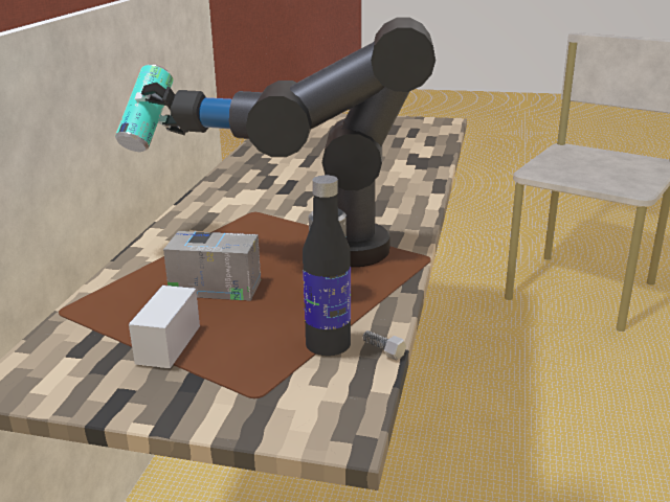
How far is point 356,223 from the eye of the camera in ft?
3.888

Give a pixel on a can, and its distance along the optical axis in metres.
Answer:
(142, 112), 1.130 metres

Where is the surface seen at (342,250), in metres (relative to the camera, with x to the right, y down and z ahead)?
(0.010, -0.001, 0.913)

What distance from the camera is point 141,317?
938 millimetres

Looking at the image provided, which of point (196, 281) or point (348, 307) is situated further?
point (196, 281)

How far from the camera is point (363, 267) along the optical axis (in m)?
1.195

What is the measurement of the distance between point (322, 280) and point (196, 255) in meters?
0.248

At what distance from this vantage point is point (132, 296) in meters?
1.116

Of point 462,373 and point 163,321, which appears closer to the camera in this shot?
point 163,321

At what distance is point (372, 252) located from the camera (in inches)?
46.74

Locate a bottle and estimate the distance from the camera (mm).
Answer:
[327, 274], 914 mm

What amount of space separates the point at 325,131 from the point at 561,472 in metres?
1.029

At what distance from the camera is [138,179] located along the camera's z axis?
5.582ft

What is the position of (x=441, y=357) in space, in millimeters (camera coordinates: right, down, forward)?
(327, 327, 2308)

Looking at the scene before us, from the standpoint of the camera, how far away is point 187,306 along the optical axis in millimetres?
985

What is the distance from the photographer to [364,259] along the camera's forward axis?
1187mm

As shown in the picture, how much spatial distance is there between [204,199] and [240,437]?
74.5 cm

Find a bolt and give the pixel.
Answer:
(388, 346)

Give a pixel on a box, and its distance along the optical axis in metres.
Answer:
(164,326), 0.917 metres

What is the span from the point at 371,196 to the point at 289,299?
216mm

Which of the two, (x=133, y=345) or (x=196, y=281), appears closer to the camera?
(x=133, y=345)
